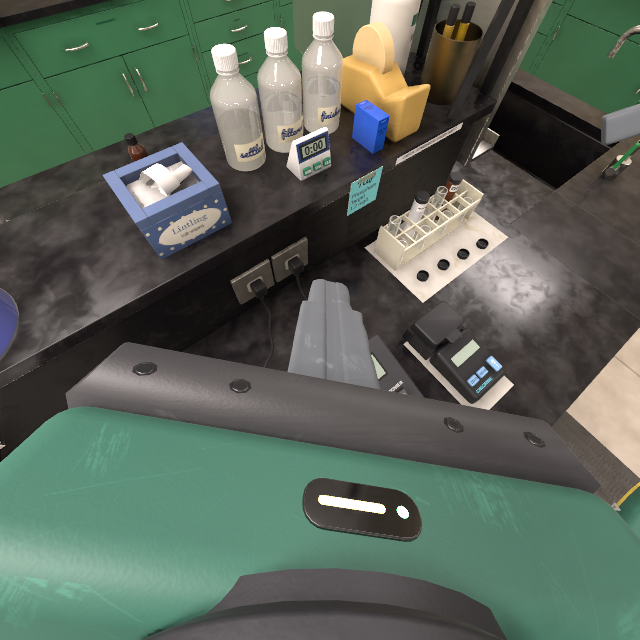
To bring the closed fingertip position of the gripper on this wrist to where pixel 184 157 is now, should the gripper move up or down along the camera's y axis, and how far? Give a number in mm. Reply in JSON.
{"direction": "up", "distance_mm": 221}

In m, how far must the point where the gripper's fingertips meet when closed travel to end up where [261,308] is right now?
0.52

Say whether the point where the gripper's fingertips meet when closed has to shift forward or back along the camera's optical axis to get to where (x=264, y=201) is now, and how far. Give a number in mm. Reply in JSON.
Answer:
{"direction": "forward", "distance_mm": 321}

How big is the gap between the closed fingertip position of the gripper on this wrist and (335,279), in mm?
543

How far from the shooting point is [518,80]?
1124mm

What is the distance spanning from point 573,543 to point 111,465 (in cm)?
7.5

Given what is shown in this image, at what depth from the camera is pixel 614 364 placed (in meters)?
1.63

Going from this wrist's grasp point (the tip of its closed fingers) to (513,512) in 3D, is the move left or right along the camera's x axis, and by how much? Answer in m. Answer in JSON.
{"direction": "right", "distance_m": 0.030}

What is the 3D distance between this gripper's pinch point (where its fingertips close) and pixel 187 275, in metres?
0.33

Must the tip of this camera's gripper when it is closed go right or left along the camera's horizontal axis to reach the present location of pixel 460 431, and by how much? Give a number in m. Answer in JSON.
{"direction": "right", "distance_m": 0.028}

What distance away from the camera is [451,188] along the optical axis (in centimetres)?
71.2

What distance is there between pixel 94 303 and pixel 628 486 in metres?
2.09

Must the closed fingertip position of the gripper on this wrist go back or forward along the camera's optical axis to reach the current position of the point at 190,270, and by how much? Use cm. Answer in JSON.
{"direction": "forward", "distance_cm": 26.0}

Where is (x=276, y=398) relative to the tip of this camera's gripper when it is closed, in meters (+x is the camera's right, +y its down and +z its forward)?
(-0.013, 0.030, -0.118)

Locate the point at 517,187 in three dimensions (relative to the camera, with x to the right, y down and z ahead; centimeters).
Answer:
(56.5, -37.9, 87.2)

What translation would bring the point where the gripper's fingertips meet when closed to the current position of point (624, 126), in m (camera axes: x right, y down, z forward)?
(0.275, -0.165, 0.094)

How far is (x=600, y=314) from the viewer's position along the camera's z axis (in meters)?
0.69

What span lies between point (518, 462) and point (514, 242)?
87.9 cm

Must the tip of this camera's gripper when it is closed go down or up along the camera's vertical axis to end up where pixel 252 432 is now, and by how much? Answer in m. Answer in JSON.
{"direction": "down", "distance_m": 0.035}

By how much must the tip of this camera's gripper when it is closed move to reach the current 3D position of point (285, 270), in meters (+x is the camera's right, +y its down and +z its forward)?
(-0.076, -0.091, 0.454)
